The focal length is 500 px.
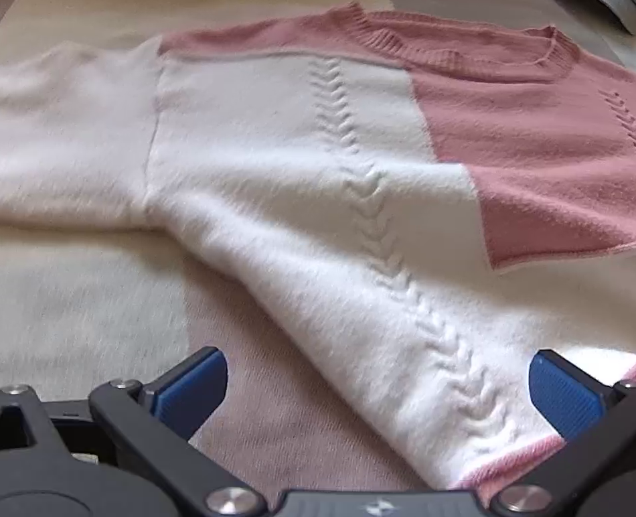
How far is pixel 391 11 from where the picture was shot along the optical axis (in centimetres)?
37.3

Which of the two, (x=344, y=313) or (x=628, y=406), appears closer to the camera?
(x=628, y=406)

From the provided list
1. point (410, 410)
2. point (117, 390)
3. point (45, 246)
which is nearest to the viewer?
point (117, 390)

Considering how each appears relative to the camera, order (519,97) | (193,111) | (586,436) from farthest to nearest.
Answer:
1. (519,97)
2. (193,111)
3. (586,436)

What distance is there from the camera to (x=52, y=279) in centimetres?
21.6

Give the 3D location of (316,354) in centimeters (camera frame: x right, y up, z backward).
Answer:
(-0.1, -4.0, -20.5)

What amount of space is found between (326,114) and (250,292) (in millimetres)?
127

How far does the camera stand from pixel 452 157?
0.287m

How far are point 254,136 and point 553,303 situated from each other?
0.185m

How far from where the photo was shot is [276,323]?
0.219 m

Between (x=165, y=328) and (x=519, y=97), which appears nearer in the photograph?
(x=165, y=328)

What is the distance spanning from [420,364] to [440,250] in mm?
64

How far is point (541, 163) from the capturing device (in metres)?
0.294

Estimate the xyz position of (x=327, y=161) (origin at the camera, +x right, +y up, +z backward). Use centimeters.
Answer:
(0.4, 5.1, -25.7)

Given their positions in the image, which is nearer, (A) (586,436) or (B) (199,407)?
(A) (586,436)

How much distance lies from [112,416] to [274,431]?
11.7 cm

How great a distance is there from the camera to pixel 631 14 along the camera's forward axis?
45.9cm

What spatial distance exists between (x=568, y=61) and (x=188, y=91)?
0.314 meters

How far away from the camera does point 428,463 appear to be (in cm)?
18.4

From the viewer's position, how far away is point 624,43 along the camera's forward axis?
0.433 m

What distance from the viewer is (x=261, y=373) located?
0.675 ft

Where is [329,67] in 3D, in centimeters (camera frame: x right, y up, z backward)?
(0.5, 12.8, -31.9)

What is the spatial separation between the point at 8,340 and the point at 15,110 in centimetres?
15.3
